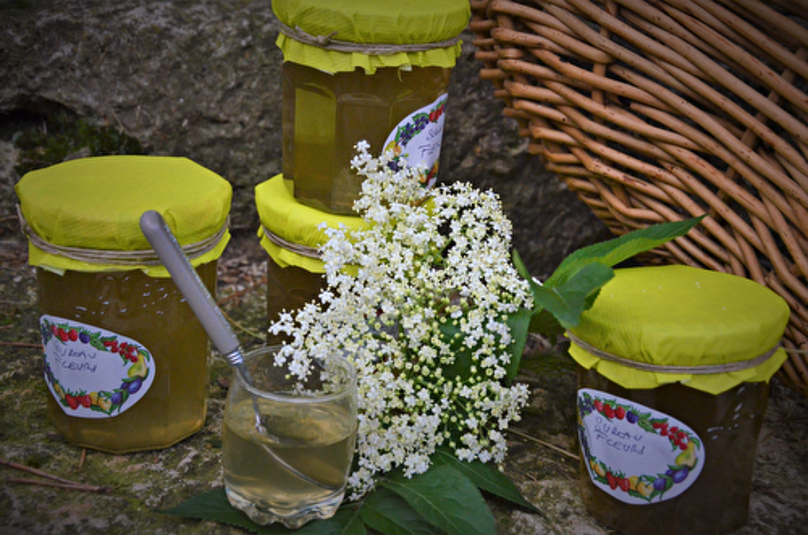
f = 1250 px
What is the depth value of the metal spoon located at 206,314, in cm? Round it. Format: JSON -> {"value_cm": 50}
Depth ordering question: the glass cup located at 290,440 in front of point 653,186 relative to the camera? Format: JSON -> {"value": true}
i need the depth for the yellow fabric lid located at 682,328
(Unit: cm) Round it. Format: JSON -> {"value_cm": 49}
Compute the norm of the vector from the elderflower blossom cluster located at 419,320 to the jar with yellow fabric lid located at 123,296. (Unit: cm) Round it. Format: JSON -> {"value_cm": 12}
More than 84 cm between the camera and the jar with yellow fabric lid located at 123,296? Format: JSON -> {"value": false}
